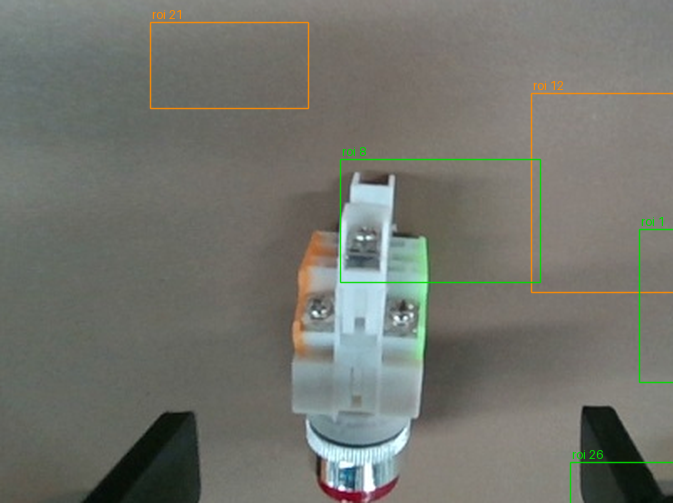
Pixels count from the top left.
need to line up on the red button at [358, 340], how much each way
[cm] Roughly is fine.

left: 1 / up: 3

